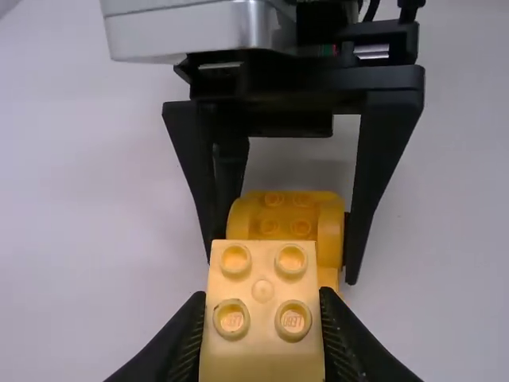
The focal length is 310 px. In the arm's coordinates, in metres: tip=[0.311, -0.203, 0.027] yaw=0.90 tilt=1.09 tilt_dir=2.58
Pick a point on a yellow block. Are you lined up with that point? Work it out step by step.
Yellow block: pixel (262, 358)
Going straight down, the gripper lands at: (262, 306)
Error right in the image ≈ 0.002 m
Error up in the image ≈ -0.015 m
Image right, in the arm's axes = (cos(yaw), sin(yaw)) = (cos(0.90), sin(0.90)) = (0.622, 0.783)
Image up, in the arm's axes = (-sin(yaw), cos(yaw)) = (-0.783, 0.622)
Move = error right × image right + error up × image up = 0.002 × (0.622, 0.783) + (-0.015) × (-0.783, 0.622) = (0.013, -0.008) m
Target = tip + move = (0.311, -0.203) + (0.013, -0.008) = (0.324, -0.211) m
Distance to move = √(0.013² + (-0.008)²) = 0.015 m
Lined up (within 0.02 m)? 0.015 < 0.02, so yes
